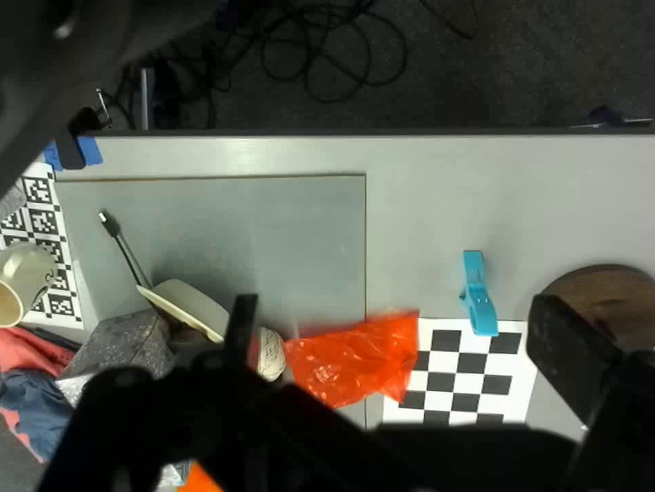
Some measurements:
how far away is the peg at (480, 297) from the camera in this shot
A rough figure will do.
About 63 cm
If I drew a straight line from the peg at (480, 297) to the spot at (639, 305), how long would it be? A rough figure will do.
About 21 cm
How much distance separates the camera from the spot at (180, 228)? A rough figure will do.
About 68 cm
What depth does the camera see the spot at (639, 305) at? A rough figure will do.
About 66 cm
